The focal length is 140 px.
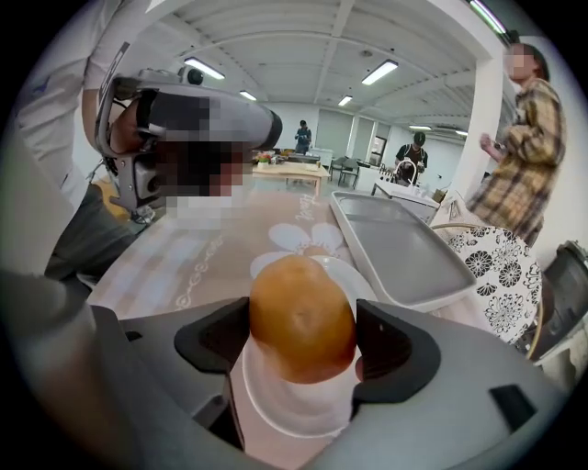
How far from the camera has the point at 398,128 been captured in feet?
12.464

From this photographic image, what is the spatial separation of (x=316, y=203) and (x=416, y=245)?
0.242 metres

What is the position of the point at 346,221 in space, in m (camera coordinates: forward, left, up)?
(0.229, -0.082, 0.020)

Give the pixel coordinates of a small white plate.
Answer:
[285, 408]

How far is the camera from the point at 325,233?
0.244 meters

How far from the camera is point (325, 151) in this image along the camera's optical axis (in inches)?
195.22

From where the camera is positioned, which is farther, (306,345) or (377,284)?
(377,284)

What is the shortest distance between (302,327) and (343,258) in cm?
14.8

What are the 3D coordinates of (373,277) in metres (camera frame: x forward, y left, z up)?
(0.142, -0.085, -0.050)

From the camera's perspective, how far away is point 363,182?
3.799 m

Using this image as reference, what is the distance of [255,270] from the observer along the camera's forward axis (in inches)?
6.58

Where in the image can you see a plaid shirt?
(514,165)

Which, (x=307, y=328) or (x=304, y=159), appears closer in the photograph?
(x=307, y=328)

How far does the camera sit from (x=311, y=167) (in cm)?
177.5

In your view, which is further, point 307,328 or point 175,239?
point 175,239

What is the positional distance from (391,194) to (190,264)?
149.7cm

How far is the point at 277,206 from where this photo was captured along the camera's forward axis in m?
0.311

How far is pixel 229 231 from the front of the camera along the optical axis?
22.1 centimetres

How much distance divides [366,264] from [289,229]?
0.457ft
